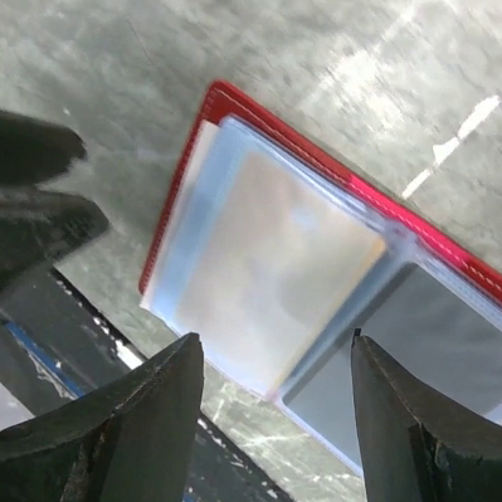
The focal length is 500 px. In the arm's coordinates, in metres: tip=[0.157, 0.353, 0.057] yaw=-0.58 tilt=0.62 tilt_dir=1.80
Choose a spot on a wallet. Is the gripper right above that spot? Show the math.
Wallet: pixel (279, 251)
Where the gripper would land: (328, 295)
Offset right in the picture: about -0.019 m
Offset up in the picture: about 0.015 m
Picture right, in the arm's axes = (cos(yaw), sin(yaw)) = (cos(-0.58), sin(-0.58)) = (0.836, -0.548)
Picture up, in the arm's axes = (-sin(yaw), cos(yaw)) = (0.548, 0.836)
Move = offset right * picture right + offset up * picture up = -0.019 * (0.836, -0.548) + 0.015 * (0.548, 0.836) = (-0.008, 0.023) m
New position = tip + move = (0.157, 0.353) + (-0.008, 0.023) = (0.149, 0.376) m
Length of the move = sqrt((-0.008)^2 + 0.023^2) = 0.024 m
Lined up (within 0.02 m)? 0.024 >= 0.02, so no
